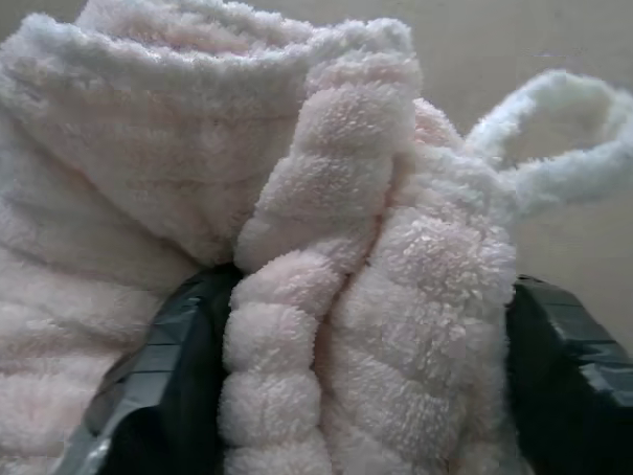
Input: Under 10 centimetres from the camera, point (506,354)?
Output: Yes.
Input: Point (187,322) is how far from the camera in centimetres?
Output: 6.6 centimetres.
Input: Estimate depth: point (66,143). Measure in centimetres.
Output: 7.8 centimetres.
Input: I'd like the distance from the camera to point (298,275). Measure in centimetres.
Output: 7.6 centimetres.
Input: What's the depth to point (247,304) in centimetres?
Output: 7.6 centimetres.
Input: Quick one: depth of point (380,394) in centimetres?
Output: 7.1 centimetres.
